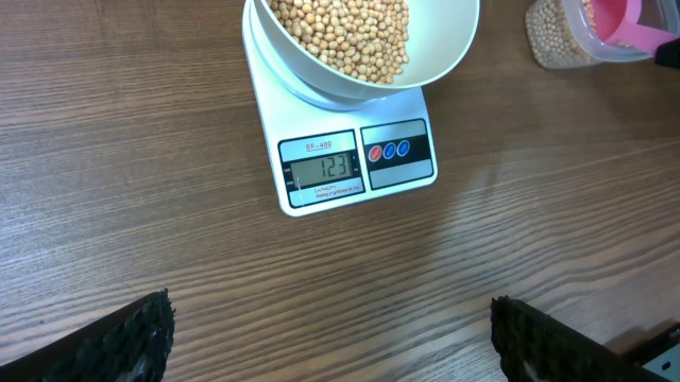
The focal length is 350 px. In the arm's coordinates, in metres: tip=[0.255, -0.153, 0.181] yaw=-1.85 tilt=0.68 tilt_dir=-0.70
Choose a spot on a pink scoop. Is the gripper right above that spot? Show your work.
Pink scoop: at (617, 28)
Spot straight below the gripper: (266, 267)
Error right in the picture ≈ 0.330 m
Error up in the picture ≈ 0.236 m
Picture right, in the arm's axes = (cos(yaw), sin(yaw)) = (cos(-1.85), sin(-1.85)) = (-0.276, -0.961)
Picture up, in the arm's axes = (-sin(yaw), cos(yaw)) = (0.961, -0.276)
Move = error right * picture right + error up * picture up = 0.330 * (-0.276, -0.961) + 0.236 * (0.961, -0.276) = (0.136, -0.382) m
Target = tip + move = (0.255, -0.153) + (0.136, -0.382) = (0.391, -0.535) m
Length of the move = sqrt(0.136^2 + (-0.382)^2) = 0.405 m
Lined up (within 0.02 m)? 0.405 >= 0.02, so no
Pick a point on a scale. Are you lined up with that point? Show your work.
Scale: at (351, 148)
Spot straight below the gripper: (266, 267)
Error right in the picture ≈ 0.065 m
Error up in the picture ≈ 0.100 m
Picture right, in the arm's axes = (cos(yaw), sin(yaw)) = (cos(-1.85), sin(-1.85)) = (-0.276, -0.961)
Picture up, in the arm's axes = (-sin(yaw), cos(yaw)) = (0.961, -0.276)
Move = error right * picture right + error up * picture up = 0.065 * (-0.276, -0.961) + 0.100 * (0.961, -0.276) = (0.078, -0.090) m
Target = tip + move = (0.255, -0.153) + (0.078, -0.090) = (0.333, -0.243) m
Length of the move = sqrt(0.078^2 + (-0.090)^2) = 0.119 m
Lined up (within 0.02 m)? 0.119 >= 0.02, so no
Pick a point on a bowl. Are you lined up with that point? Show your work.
Bowl: at (442, 19)
Spot straight below the gripper: (266, 267)
Error right in the picture ≈ 0.124 m
Error up in the picture ≈ 0.199 m
Picture right, in the arm's axes = (cos(yaw), sin(yaw)) = (cos(-1.85), sin(-1.85)) = (-0.276, -0.961)
Picture up, in the arm's axes = (-sin(yaw), cos(yaw)) = (0.961, -0.276)
Move = error right * picture right + error up * picture up = 0.124 * (-0.276, -0.961) + 0.199 * (0.961, -0.276) = (0.157, -0.174) m
Target = tip + move = (0.255, -0.153) + (0.157, -0.174) = (0.412, -0.327) m
Length of the move = sqrt(0.157^2 + (-0.174)^2) = 0.234 m
Lined up (within 0.02 m)? 0.234 >= 0.02, so no
